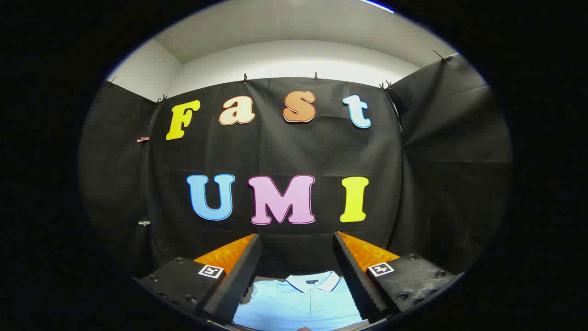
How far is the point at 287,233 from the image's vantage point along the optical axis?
2.497 feet

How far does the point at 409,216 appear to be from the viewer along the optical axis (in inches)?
26.73

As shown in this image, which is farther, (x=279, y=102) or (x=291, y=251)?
(x=279, y=102)

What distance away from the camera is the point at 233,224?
29.38 inches

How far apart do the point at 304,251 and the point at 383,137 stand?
0.950 m

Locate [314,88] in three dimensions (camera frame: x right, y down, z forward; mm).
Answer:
(120, -652, 879)

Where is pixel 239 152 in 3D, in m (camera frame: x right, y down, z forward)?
(-0.326, -0.120, 0.792)

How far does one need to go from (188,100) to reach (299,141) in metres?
0.943

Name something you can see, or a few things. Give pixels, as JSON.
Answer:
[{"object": "folded light-blue polo shirt", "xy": [300, 305]}]

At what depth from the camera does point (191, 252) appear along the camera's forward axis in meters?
0.682

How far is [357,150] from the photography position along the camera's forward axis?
0.842 meters

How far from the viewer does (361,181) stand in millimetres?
806

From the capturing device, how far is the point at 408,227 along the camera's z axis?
0.661 m

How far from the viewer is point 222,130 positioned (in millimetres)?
796

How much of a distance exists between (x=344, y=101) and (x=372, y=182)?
2.077 ft

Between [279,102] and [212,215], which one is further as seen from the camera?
[279,102]

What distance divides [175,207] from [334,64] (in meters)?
1.755
